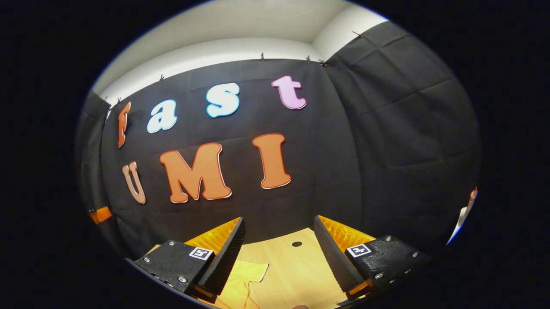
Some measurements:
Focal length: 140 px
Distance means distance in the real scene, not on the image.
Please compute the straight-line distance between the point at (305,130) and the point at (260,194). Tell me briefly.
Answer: Roughly 45.4cm in a straight line.
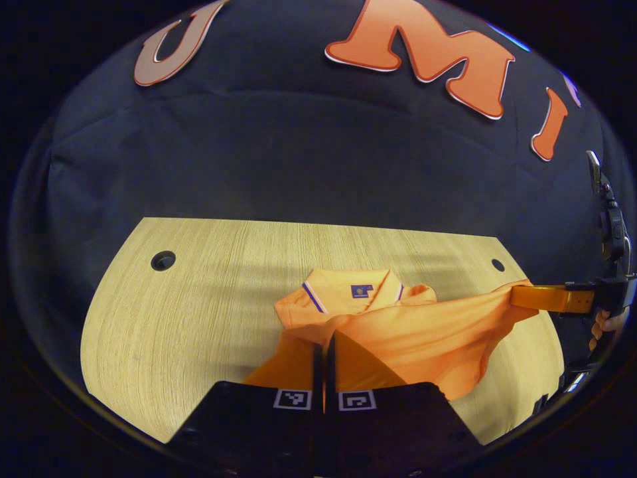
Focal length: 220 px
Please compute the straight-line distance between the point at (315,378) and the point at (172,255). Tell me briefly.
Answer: Roughly 41.5cm in a straight line.
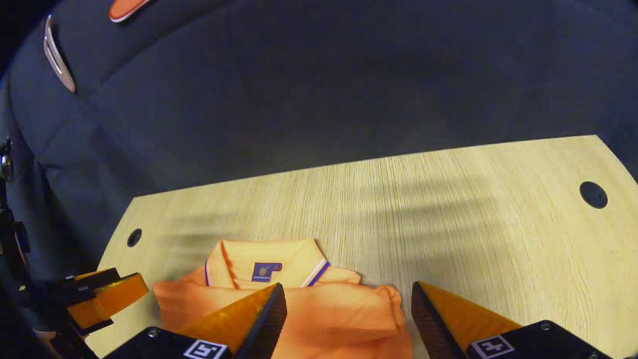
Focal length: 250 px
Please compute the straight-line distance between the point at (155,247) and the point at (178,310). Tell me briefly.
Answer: Roughly 18.4cm in a straight line.
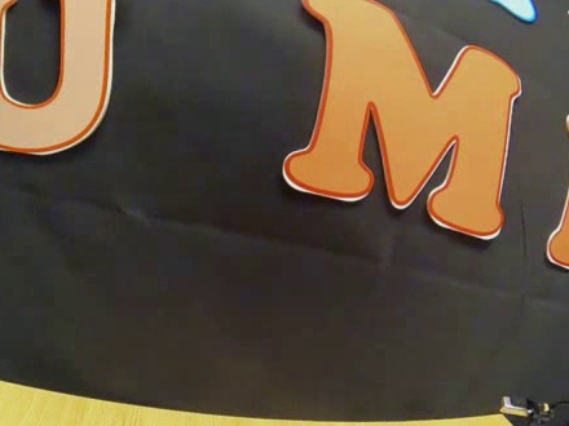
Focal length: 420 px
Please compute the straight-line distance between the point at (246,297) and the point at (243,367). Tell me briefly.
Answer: Roughly 13.1cm in a straight line.
